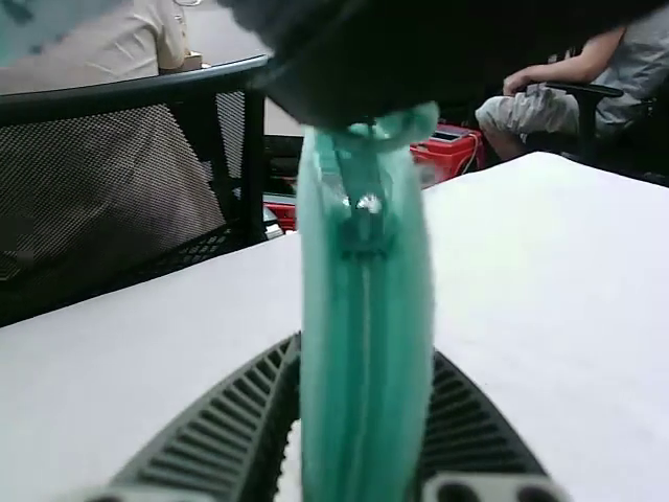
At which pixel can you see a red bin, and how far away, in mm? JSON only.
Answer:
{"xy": [448, 153], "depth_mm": 2037}

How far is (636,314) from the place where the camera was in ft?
1.302

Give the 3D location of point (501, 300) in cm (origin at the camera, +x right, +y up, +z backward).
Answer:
(14.8, -4.3, -42.4)

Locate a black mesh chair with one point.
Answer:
(115, 177)

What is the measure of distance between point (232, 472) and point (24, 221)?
59.4 centimetres

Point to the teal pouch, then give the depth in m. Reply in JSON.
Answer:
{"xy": [366, 313], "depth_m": 0.081}

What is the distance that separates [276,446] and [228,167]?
1.995 ft

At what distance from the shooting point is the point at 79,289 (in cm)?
63.6

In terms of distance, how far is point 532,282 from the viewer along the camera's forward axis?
44.5 centimetres

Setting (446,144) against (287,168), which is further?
(446,144)

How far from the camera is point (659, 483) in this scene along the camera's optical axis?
0.872 feet

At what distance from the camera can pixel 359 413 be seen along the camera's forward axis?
83mm

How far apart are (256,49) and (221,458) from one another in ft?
7.911

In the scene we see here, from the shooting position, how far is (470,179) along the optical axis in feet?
2.208

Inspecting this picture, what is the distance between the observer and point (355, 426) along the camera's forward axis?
84mm

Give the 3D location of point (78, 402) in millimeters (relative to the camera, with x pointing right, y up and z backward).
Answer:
(-191, -111, -352)

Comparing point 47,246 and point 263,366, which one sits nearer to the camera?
point 263,366

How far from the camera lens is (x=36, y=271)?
0.608 metres

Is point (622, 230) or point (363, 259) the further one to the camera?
point (622, 230)

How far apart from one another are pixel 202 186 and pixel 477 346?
17.55 inches
